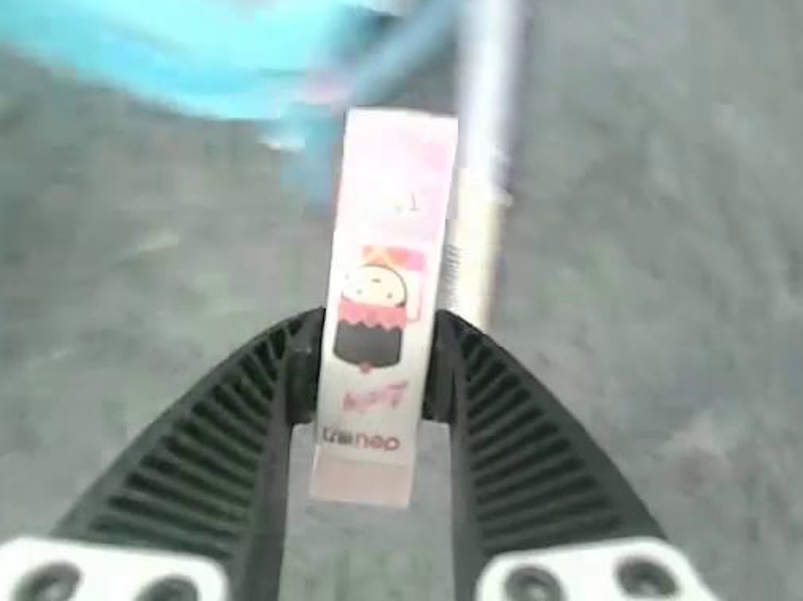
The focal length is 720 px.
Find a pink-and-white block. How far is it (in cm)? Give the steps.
Location: (379, 237)
Endpoints: (361, 502), (403, 110)
Apparent size = √((403 − 361)² + (502 − 110)²) = 394 px
Actual size ≈ 6.7 cm
Depth = focal length × actual size / apparent size = 720 × 6.7 / 394 = 12.2 cm
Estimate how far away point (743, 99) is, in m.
0.240
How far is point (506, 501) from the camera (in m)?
0.088
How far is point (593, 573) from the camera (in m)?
0.076
